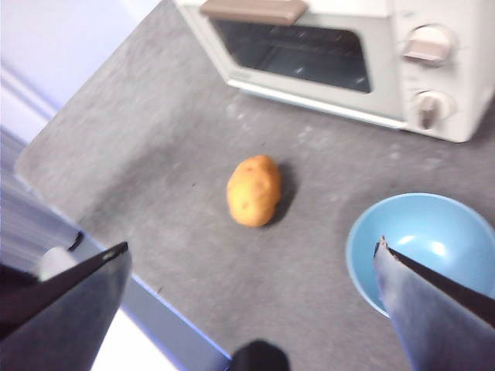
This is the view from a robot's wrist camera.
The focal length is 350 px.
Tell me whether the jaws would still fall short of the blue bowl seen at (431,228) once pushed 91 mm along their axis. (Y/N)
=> Y
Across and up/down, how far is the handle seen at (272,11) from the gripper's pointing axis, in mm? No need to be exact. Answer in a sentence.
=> The sideways and vertical offset from the gripper's axis to the handle seen at (272,11) is 18 mm right and 105 mm up.
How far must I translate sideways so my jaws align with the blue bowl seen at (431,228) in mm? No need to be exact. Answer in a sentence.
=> Compared with the fingertips, the blue bowl seen at (431,228) sits off to the side by 175 mm right.
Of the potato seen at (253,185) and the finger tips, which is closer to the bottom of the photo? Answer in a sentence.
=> The finger tips are closer to the bottom edge than the potato seen at (253,185).
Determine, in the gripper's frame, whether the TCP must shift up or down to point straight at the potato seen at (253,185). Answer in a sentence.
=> In the tool frame, the vertical direction toward the potato seen at (253,185) is down.
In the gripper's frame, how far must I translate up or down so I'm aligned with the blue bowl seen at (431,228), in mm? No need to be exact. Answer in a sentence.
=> The up/down move of the end effector in its own frame that lines it up with the blue bowl seen at (431,228) is 92 mm down.
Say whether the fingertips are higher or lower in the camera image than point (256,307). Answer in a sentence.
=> The fingertips are higher in the camera image.
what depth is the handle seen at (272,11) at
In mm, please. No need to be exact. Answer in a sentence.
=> The handle seen at (272,11) sits 329 mm from the camera.
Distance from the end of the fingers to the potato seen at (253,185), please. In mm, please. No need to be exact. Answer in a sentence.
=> The gap from the gripper tips to the potato seen at (253,185) is around 275 mm.
